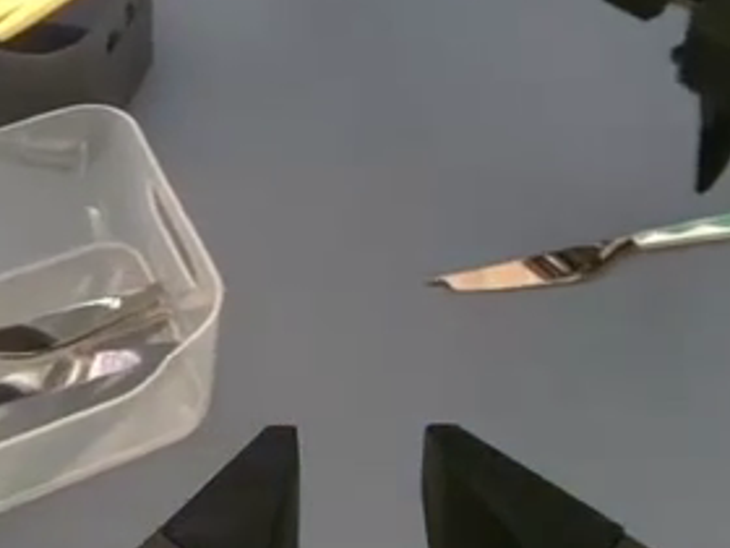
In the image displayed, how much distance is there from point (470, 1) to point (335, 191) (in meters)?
0.196

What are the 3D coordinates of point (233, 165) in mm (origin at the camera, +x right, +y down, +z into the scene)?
(-73, -59, 462)

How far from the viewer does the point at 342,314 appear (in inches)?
15.94

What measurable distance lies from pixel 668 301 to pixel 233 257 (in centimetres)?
21.4

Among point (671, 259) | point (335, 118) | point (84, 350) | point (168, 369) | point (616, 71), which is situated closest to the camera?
point (168, 369)

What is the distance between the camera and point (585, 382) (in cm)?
39.2

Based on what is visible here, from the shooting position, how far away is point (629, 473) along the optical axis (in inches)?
14.36

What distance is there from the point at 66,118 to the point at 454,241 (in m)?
0.199

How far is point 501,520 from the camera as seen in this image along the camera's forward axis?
0.257ft

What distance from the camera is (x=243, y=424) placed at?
36.3 centimetres

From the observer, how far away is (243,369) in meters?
0.381

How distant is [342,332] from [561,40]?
26.5cm

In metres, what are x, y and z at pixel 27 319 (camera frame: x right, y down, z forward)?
(-0.161, 0.022, 0.386)

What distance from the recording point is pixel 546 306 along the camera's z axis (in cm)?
41.7

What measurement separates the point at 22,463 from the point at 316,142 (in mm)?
248

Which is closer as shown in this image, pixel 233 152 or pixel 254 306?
pixel 254 306

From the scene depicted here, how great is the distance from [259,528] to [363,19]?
51.2cm

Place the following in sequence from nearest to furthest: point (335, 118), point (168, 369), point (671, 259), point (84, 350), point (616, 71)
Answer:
1. point (168, 369)
2. point (84, 350)
3. point (671, 259)
4. point (335, 118)
5. point (616, 71)

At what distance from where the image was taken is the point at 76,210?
0.400 m

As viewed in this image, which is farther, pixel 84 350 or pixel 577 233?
pixel 577 233

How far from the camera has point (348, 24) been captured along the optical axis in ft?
1.792

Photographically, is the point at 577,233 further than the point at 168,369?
Yes

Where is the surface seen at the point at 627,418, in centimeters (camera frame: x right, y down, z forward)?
(11.4, 6.4, 38.2)
